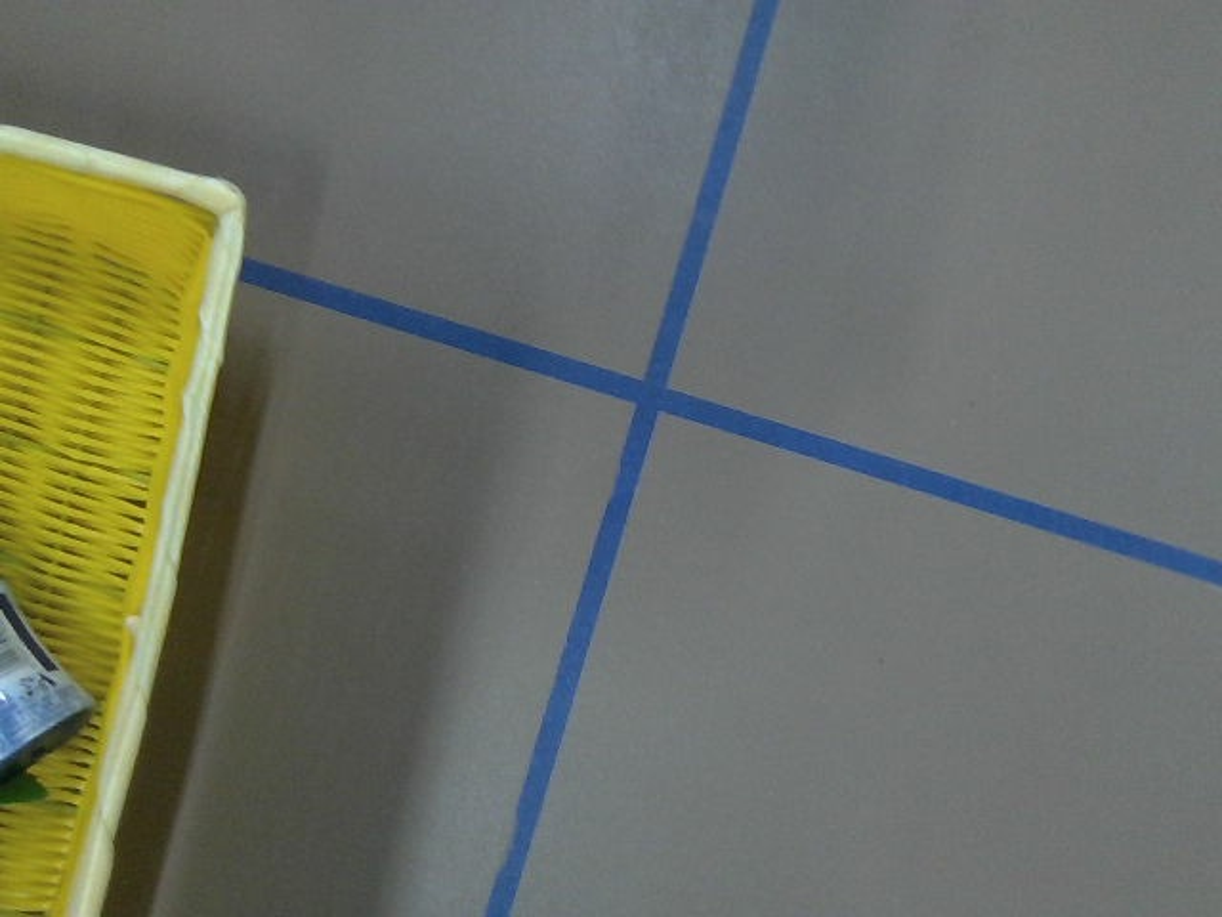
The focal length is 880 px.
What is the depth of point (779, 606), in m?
0.376
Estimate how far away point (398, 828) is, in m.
0.363
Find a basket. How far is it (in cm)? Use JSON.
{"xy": [121, 249], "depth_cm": 33.6}
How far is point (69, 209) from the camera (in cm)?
31.8
